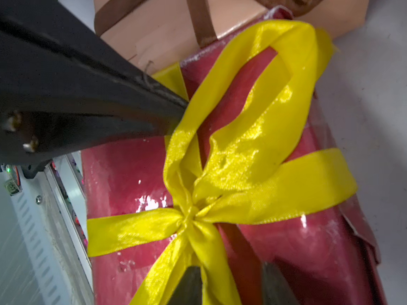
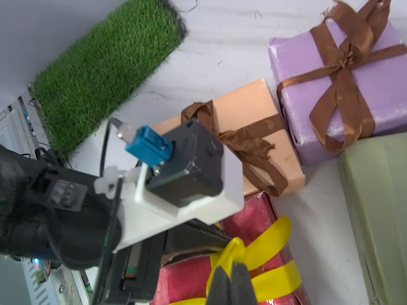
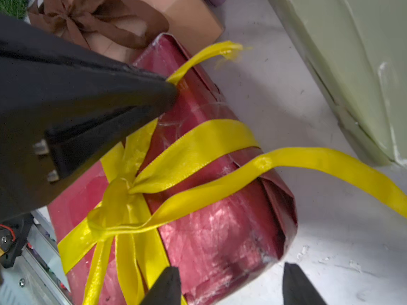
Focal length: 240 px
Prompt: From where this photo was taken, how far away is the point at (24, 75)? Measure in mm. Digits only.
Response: 79

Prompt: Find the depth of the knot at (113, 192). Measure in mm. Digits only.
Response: 134

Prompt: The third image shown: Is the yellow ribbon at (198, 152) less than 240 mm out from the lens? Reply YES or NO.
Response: YES

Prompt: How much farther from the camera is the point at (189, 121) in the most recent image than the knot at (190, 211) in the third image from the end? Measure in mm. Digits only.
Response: 22

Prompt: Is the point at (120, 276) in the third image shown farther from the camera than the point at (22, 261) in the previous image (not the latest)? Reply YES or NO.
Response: NO

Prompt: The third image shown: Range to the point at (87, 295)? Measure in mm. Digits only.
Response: 145

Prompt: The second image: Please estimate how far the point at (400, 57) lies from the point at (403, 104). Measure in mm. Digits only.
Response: 52

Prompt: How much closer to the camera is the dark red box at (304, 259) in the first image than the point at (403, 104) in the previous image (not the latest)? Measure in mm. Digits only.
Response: 116

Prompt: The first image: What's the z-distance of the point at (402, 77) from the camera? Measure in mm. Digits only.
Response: 131

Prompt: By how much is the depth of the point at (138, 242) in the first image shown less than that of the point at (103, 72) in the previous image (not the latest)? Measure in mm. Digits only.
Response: 357

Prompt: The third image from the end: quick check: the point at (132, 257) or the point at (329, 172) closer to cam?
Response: point at (329, 172)

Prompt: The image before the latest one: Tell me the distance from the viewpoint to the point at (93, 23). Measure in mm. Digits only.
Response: 565

